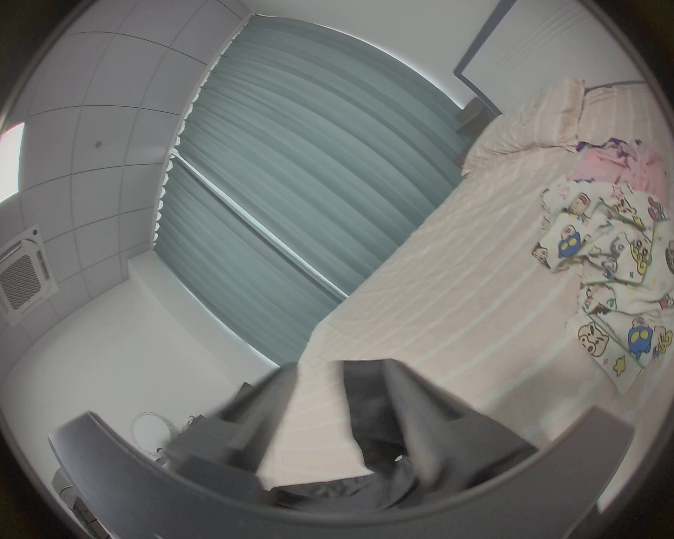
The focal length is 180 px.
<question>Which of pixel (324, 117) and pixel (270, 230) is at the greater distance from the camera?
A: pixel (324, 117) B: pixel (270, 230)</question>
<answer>B: pixel (270, 230)</answer>
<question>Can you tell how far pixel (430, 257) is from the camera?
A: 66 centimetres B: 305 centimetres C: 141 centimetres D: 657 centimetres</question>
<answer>A: 66 centimetres</answer>
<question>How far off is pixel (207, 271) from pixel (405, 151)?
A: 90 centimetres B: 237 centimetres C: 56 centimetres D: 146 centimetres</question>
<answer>B: 237 centimetres</answer>
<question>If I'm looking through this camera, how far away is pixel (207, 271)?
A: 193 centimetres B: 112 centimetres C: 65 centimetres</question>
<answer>A: 193 centimetres</answer>
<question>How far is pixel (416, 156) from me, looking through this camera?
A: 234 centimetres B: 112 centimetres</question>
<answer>B: 112 centimetres</answer>
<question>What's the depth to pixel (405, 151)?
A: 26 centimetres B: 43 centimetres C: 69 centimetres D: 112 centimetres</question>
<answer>D: 112 centimetres</answer>
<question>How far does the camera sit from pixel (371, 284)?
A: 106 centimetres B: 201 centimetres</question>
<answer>A: 106 centimetres</answer>
